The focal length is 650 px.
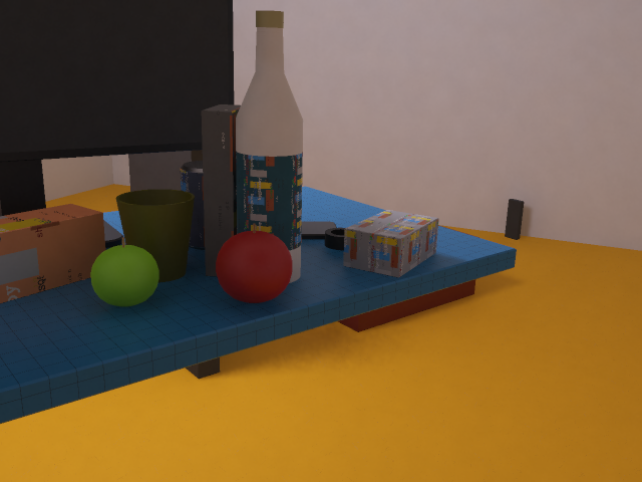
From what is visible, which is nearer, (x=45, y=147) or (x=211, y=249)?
(x=211, y=249)

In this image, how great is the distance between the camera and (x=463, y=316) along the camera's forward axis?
270.4 centimetres

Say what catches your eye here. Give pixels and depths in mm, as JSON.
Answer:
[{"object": "bottle", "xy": [270, 146], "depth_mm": 705}, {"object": "monitor", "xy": [64, 86], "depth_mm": 868}, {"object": "box", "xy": [29, 251], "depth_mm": 695}]

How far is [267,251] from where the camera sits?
0.67m

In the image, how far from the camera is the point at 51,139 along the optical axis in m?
0.88

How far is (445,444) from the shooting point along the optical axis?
71.70 inches

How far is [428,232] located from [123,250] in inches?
15.30

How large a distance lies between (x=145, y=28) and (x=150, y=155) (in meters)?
1.30

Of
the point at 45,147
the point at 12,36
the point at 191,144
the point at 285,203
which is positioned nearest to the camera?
the point at 285,203

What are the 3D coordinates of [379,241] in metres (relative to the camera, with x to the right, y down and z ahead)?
(0.072, 0.001, 0.788)

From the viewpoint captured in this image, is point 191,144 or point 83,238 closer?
point 83,238

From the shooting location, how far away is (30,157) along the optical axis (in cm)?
86.8

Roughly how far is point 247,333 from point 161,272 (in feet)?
0.51

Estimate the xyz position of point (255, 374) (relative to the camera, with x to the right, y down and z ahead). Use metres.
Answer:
(-0.221, 0.449, 2.195)

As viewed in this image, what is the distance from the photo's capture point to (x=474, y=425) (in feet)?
6.29

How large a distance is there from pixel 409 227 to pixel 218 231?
0.791 ft

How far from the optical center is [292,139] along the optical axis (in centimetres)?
71.4

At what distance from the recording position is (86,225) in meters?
0.74
